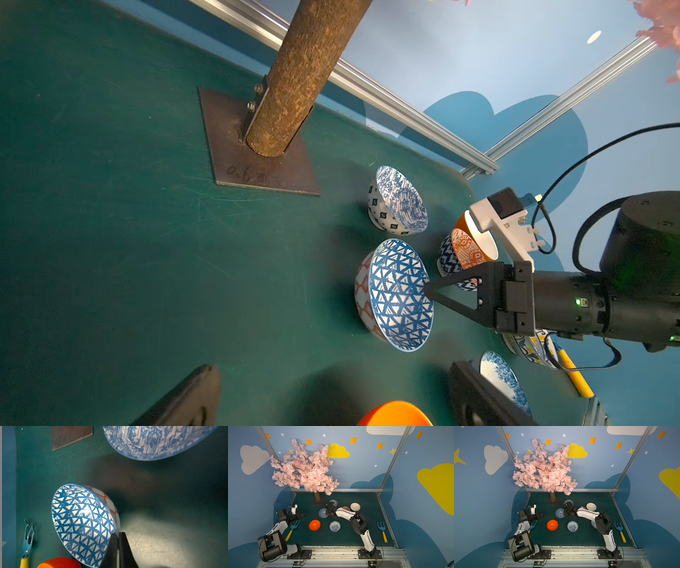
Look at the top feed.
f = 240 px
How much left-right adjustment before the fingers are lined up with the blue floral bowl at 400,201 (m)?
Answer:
Close to 0.112 m right.
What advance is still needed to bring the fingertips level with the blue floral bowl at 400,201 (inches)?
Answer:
About 12.9 in along the axis.
